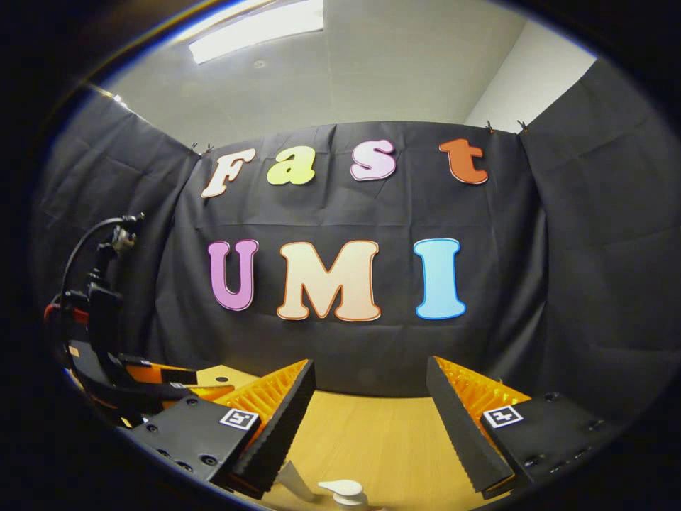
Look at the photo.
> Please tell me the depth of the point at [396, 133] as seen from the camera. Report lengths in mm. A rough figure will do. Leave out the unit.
930
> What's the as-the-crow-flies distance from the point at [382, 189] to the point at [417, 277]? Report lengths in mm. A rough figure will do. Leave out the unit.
417
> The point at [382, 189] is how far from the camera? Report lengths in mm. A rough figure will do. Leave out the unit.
859
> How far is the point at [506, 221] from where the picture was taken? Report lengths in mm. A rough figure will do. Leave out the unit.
698
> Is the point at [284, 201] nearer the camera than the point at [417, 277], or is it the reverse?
point at [417, 277]
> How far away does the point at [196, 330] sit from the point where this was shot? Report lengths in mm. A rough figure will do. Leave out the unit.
885
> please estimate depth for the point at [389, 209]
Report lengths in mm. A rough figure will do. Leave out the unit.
829
